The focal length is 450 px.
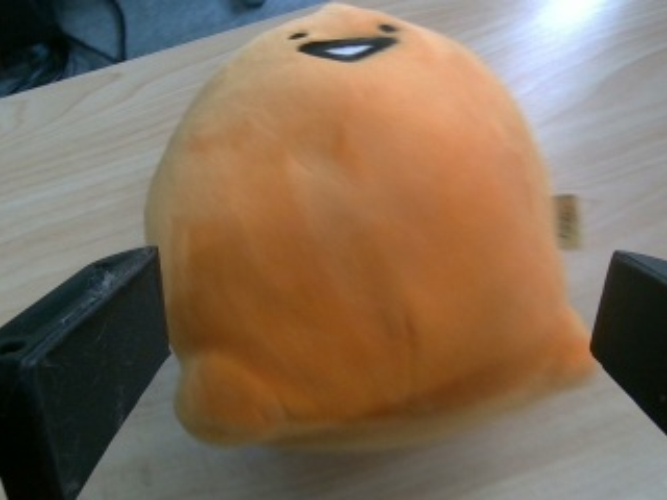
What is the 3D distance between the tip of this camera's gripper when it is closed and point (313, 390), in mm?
33

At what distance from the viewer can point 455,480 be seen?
160 millimetres

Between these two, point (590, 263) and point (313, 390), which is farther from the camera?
point (590, 263)

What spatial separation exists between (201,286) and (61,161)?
0.594 feet

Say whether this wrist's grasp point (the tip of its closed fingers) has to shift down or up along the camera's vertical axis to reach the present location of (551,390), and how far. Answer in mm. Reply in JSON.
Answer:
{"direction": "down", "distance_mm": 44}

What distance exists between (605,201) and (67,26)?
5.153ft

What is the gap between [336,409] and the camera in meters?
0.12

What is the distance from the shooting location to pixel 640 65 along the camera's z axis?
0.800ft

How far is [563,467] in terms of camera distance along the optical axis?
0.16m

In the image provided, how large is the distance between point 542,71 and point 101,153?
0.25 meters

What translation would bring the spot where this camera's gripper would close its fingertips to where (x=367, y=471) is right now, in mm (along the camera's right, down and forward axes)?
(2, 73, 50)

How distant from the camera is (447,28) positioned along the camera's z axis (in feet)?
0.89

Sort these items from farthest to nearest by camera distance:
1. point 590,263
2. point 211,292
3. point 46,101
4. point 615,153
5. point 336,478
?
point 46,101 → point 615,153 → point 590,263 → point 336,478 → point 211,292

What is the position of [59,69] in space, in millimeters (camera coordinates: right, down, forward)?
(-713, -469, 1176)

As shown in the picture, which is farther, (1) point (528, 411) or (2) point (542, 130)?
(2) point (542, 130)

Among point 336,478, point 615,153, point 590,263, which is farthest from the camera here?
point 615,153

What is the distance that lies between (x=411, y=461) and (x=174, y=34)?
4.538 feet

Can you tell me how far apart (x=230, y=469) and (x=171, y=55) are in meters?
0.24

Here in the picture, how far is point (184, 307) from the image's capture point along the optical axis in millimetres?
117

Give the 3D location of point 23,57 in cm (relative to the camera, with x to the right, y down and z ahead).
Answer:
(-79.0, -49.3, 115.4)

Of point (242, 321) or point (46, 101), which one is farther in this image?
point (46, 101)

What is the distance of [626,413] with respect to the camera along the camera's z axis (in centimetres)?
16.5

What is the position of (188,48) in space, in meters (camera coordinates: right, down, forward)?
(-0.089, -0.124, 0.279)

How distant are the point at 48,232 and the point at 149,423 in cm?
11.3

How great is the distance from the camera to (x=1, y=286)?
213 mm

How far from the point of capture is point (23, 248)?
221mm

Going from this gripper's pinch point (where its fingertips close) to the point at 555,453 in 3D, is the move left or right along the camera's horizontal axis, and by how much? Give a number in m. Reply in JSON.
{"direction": "right", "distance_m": 0.069}
